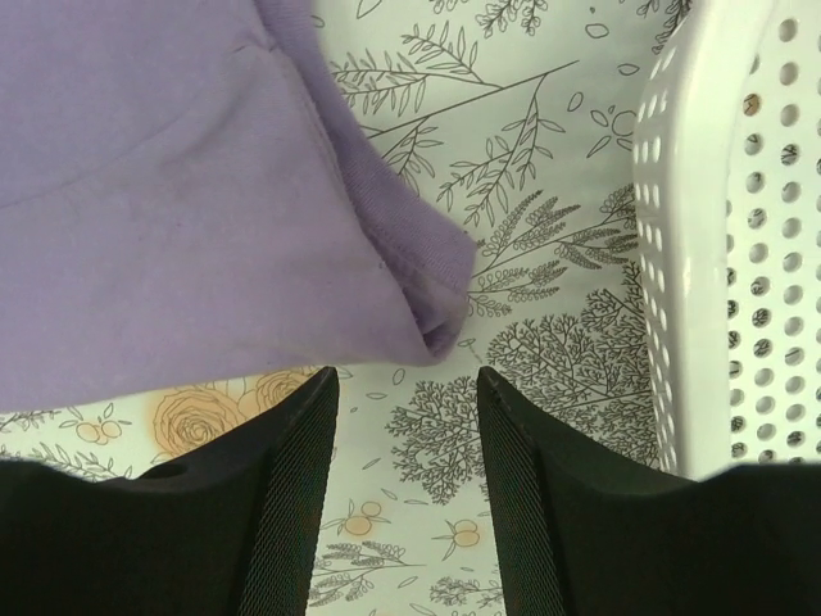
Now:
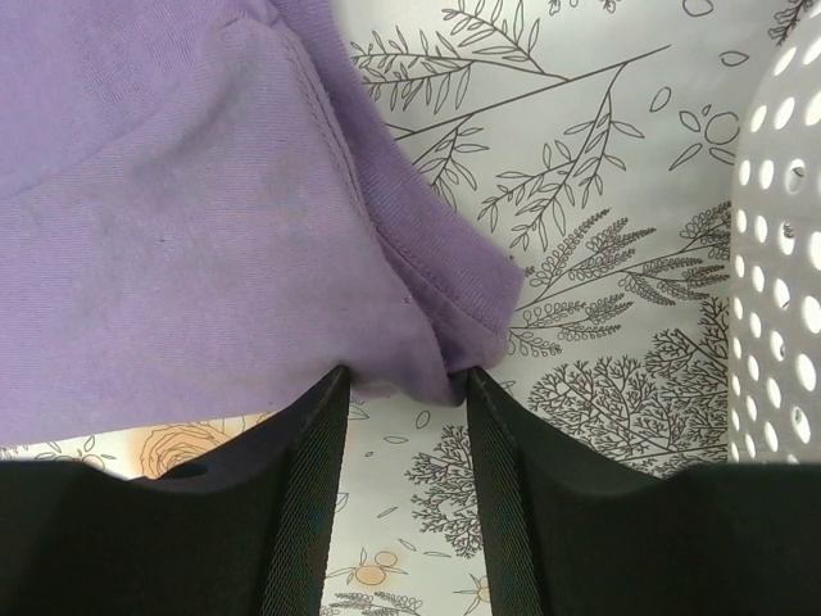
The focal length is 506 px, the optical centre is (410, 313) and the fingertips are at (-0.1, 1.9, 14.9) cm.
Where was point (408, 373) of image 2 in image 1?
[387, 336]
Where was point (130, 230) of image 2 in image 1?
[153, 216]
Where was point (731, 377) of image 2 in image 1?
[650, 330]
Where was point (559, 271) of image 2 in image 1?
[505, 242]
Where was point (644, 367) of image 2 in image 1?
[581, 323]
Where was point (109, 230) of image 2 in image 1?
[136, 216]
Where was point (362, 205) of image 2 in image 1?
[344, 191]
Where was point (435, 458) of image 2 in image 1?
[410, 411]
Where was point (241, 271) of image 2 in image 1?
[244, 249]
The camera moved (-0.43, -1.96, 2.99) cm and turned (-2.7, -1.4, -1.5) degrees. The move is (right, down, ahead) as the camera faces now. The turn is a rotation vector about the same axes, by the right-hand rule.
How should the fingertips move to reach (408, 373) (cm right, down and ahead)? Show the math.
Same point in image 1: (387, 336)
Lens distortion: small
Without the rotation = (387, 336) rotated by (2.7, 1.4, 1.5) degrees = (399, 312)
Shift in y = 312 − 373 = -61 px
Pixels from centre = 312 − 313 = -1 px
Depth = (focal length × move down − pixels from centre × move ahead) ÷ shift = (506 × (-1.96) − (-1) × 2.99) ÷ (-61) = (-991.76 − (-2.99)) ÷ (-61) = -988.77 ÷ (-61) = 16.2 cm
Right of the camera = (x − centre x) × depth ÷ focal length = (408 − 410) × 16.2 ÷ 506 = -0.1 cm
Down from the camera = (y − centre y) × depth ÷ focal length = (373 − 313) × 16.2 ÷ 506 = 1.9 cm
From the fingertips = (right, down, depth) − fingertips = (-0.1, 1.9, 16.2) − (-0.1, 1.9, 14.9) = (0.0, 0.0, 1.3) cm
If I closed now, would that point be between the fingertips? maybe
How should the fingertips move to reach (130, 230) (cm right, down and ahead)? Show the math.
Same point in image 1: (153, 216)
Lens distortion: small
Without the rotation = (153, 216) rotated by (2.7, 1.4, 1.5) degrees = (169, 186)
Shift in y = 186 − 230 = -44 px
Pixels from centre = 186 − 313 = -127 px
Depth = (focal length × move down − pixels from centre × move ahead) ÷ shift = (506 × (-1.96) − (-127) × 2.99) ÷ (-44) = (-991.76 − (-379.73)) ÷ (-44) = -612.03 ÷ (-44) = 13.9 cm
Right of the camera = (x − centre x) × depth ÷ focal length = (130 − 410) × 13.9 ÷ 506 = -7.7 cm
Down from the camera = (y − centre y) × depth ÷ focal length = (230 − 313) × 13.9 ÷ 506 = -2.3 cm
From the fingertips = (right, down, depth) − fingertips = (-7.7, -2.3, 13.9) − (-0.1, 1.9, 14.9) = (-7.6, -4.2, -1.0) cm
If I closed now, would that point be between the fingertips? no
